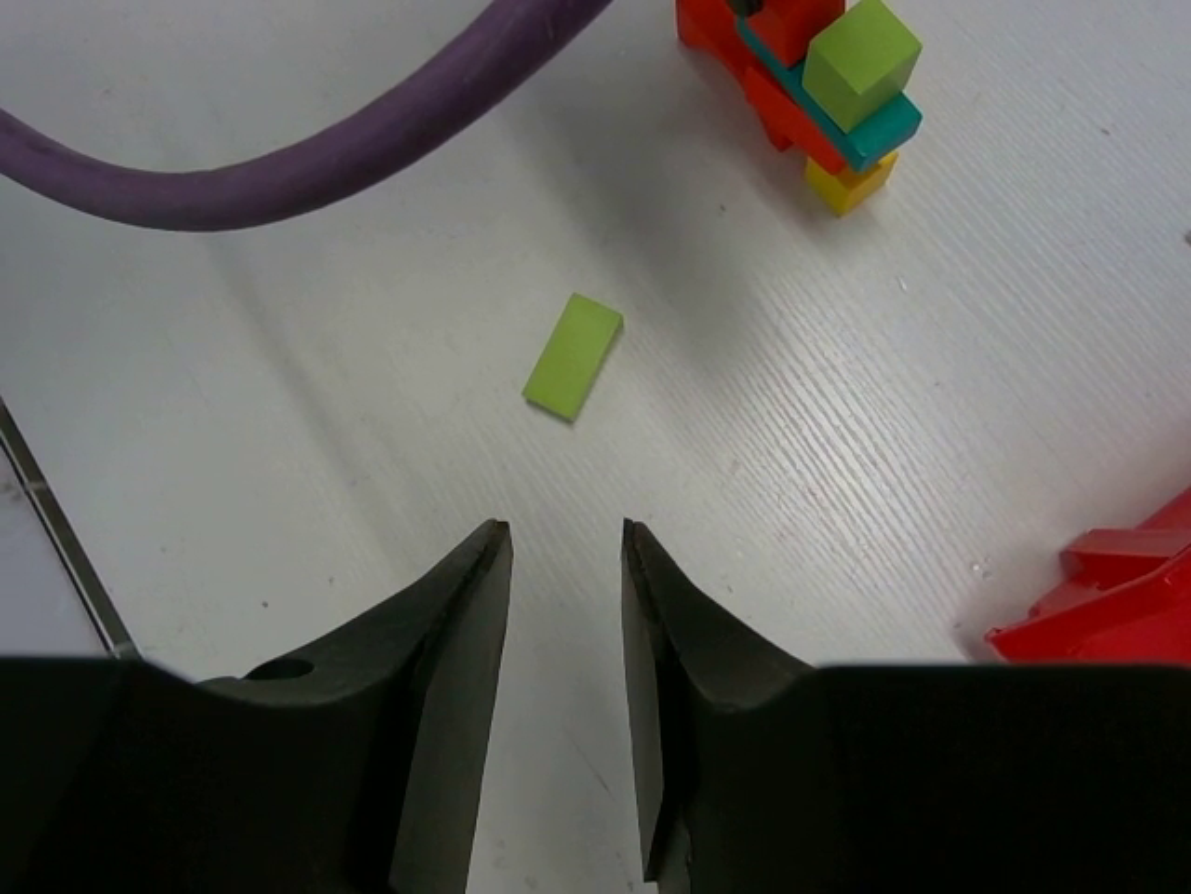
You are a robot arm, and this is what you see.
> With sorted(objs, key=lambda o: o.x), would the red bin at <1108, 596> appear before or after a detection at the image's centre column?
After.
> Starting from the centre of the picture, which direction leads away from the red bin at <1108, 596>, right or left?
Left.
